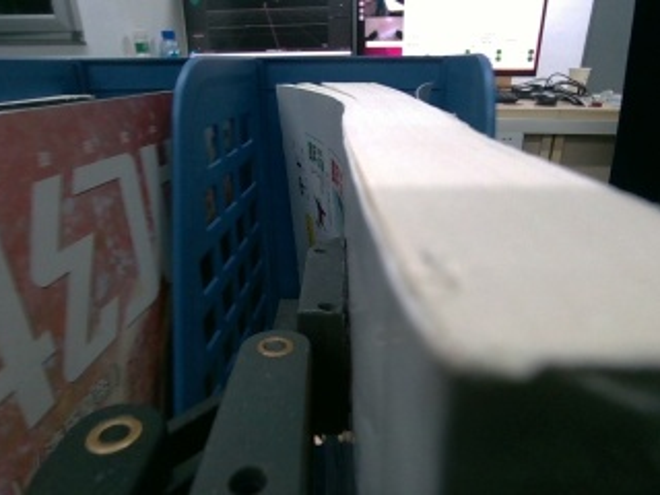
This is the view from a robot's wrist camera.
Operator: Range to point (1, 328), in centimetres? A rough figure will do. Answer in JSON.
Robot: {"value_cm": 7}
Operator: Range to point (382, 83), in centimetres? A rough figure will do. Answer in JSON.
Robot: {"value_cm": 19}
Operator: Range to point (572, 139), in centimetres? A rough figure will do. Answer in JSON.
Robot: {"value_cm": 121}
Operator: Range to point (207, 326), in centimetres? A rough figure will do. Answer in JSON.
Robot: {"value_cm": 14}
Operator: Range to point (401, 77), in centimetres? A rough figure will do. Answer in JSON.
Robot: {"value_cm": 19}
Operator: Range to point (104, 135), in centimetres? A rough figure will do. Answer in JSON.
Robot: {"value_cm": 10}
